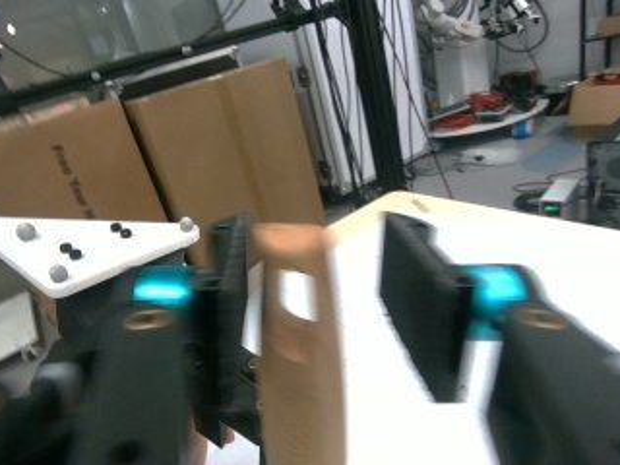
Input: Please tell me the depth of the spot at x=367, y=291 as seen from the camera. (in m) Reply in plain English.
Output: The range from the camera to the spot at x=367, y=291 is 0.525 metres.
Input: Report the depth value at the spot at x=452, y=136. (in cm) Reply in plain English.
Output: The distance from the camera to the spot at x=452, y=136 is 305.6 centimetres.
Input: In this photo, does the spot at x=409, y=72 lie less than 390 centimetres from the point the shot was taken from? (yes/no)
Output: Yes
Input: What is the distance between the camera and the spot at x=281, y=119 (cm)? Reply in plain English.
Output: The camera is separated from the spot at x=281, y=119 by 201.5 centimetres.
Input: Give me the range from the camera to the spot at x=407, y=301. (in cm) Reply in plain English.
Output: The distance between the lens and the spot at x=407, y=301 is 9.1 centimetres.
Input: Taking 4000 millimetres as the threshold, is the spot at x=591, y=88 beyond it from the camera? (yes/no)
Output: No
